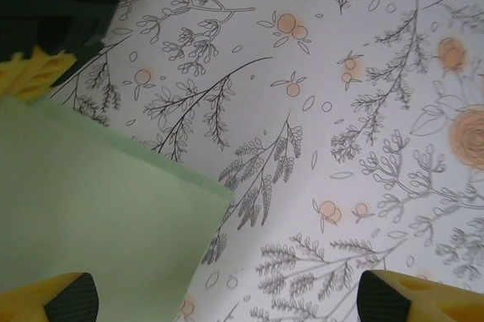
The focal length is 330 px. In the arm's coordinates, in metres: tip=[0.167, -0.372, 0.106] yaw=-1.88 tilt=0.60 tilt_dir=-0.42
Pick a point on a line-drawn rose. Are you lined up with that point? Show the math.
Line-drawn rose: pixel (466, 131)
Spot straight below the gripper: (213, 252)
Error right in the image ≈ 0.157 m
Error up in the image ≈ 0.069 m
Image right, in the arm's axes = (cos(yaw), sin(yaw)) = (cos(-1.88), sin(-1.88)) = (-0.304, -0.953)
Image up, in the arm's axes = (-sin(yaw), cos(yaw)) = (0.953, -0.304)
Move = error right · image right + error up · image up = 0.157 · (-0.304, -0.953) + 0.069 · (0.953, -0.304) = (0.018, -0.171) m
Goal = tip + move = (0.167, -0.372) + (0.018, -0.171) = (0.185, -0.543) m
Length of the move = √(0.018² + (-0.171)²) = 0.172 m
Lined up (within 0.02 m)? 0.172 ≥ 0.02, so no
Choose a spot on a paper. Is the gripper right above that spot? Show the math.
Paper: pixel (52, 200)
Spot straight below the gripper: (213, 252)
Error right in the image ≈ -0.071 m
Error up in the image ≈ 0.027 m
Image right, in the arm's axes = (cos(yaw), sin(yaw)) = (cos(-1.88), sin(-1.88)) = (-0.304, -0.953)
Image up, in the arm's axes = (-sin(yaw), cos(yaw)) = (0.953, -0.304)
Move = error right · image right + error up · image up = -0.071 · (-0.304, -0.953) + 0.027 · (0.953, -0.304) = (0.047, 0.059) m
Goal = tip + move = (0.167, -0.372) + (0.047, 0.059) = (0.214, -0.313) m
Length of the move = √(0.047² + 0.059²) = 0.075 m
Lined up (within 0.02 m)? 0.075 ≥ 0.02, so no
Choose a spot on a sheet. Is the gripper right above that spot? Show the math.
Sheet: pixel (326, 87)
Spot straight below the gripper: (213, 252)
Error right in the image ≈ 0.069 m
Error up in the image ≈ 0.097 m
Image right, in the arm's axes = (cos(yaw), sin(yaw)) = (cos(-1.88), sin(-1.88)) = (-0.304, -0.953)
Image up, in the arm's axes = (-sin(yaw), cos(yaw)) = (0.953, -0.304)
Move = error right · image right + error up · image up = 0.069 · (-0.304, -0.953) + 0.097 · (0.953, -0.304) = (0.071, -0.095) m
Goal = tip + move = (0.167, -0.372) + (0.071, -0.095) = (0.238, -0.467) m
Length of the move = √(0.071² + (-0.095)²) = 0.119 m
Lined up (within 0.02 m)? 0.119 ≥ 0.02, so no
